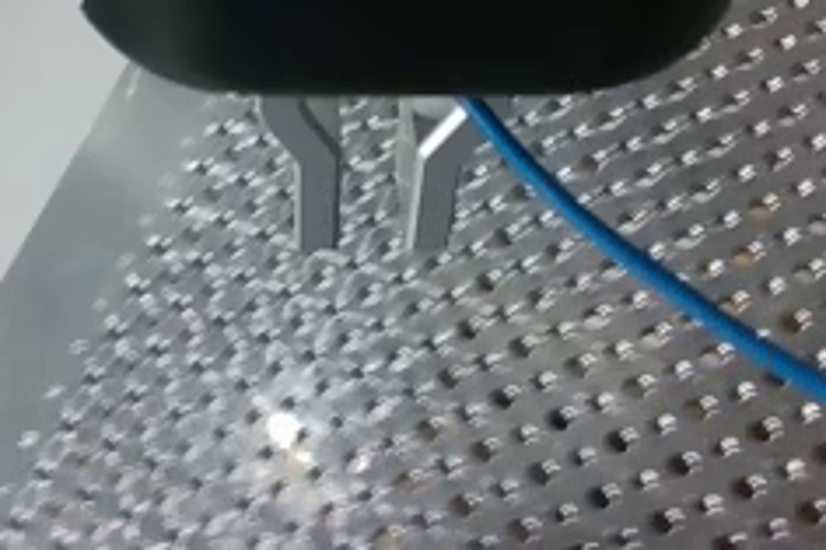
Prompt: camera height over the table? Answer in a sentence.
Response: It's 36.6 cm up.

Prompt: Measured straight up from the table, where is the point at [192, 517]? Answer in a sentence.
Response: It's 0.0 cm up.

